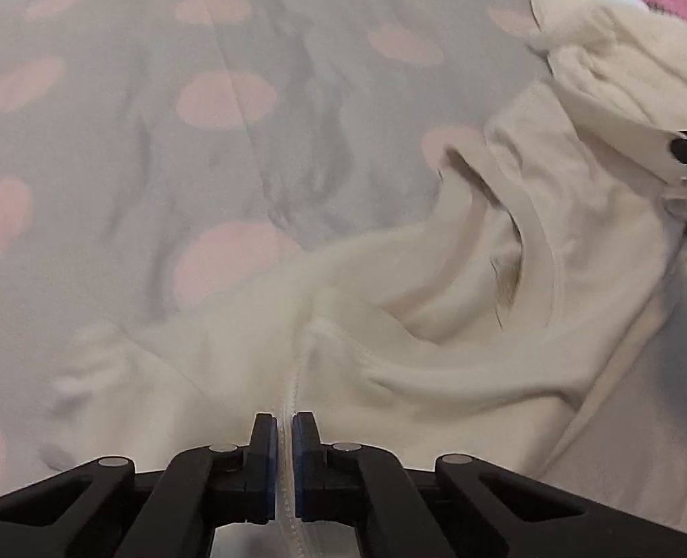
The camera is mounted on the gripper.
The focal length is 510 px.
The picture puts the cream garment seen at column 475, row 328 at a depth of 0.262 m.
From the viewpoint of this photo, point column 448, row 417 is 0.219 m away.
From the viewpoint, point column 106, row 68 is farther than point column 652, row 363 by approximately 0.062 m.
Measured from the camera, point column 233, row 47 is 0.381 m away.
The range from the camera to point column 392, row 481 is 0.091 m.
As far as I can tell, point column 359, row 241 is 0.278 m from the camera.
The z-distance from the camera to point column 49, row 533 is 0.060 m.
